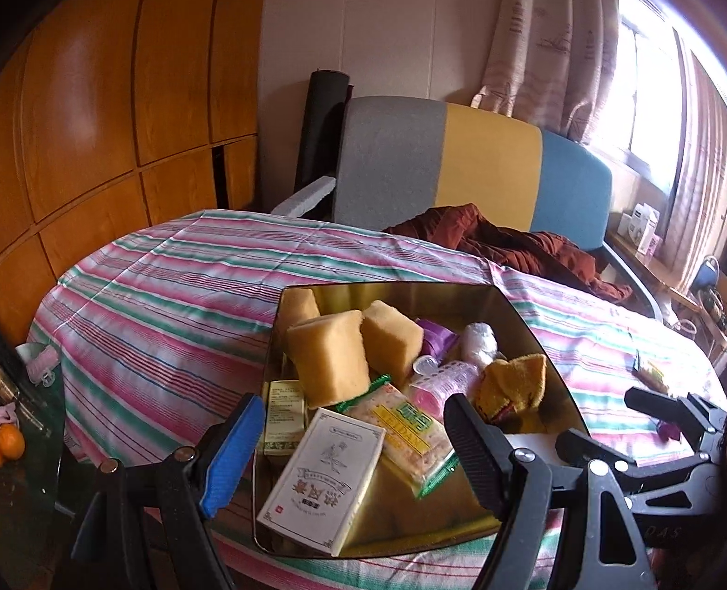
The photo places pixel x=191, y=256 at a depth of 48.3 centimetres.
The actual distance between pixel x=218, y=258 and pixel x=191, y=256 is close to 7.0 centimetres.
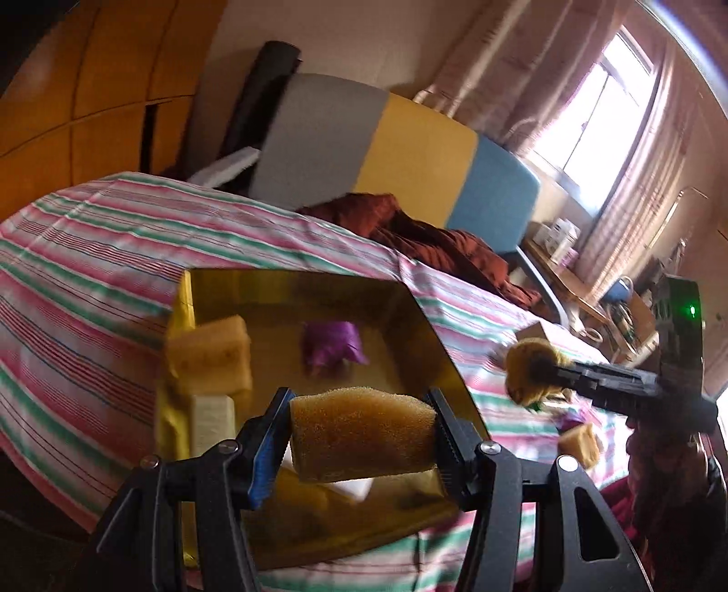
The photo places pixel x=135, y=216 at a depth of 35.9 centimetres.
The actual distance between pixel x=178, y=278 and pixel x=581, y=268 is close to 196.4 centimetres.
